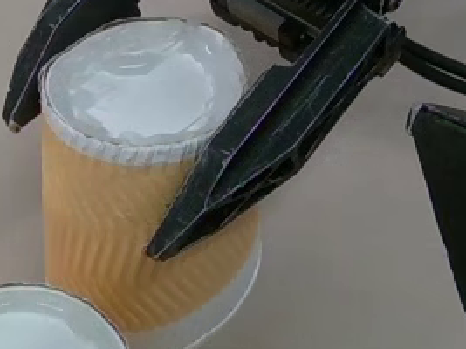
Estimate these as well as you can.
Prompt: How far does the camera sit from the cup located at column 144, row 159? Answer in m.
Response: 0.161 meters

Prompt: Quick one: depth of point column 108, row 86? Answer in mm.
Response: 171 millimeters

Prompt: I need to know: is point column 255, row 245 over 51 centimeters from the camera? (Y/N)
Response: N

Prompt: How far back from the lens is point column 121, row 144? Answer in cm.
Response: 16.0 centimeters

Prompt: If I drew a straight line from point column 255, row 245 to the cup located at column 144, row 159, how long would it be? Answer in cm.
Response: 7.2 centimeters

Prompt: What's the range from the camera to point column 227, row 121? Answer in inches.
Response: 6.1 inches

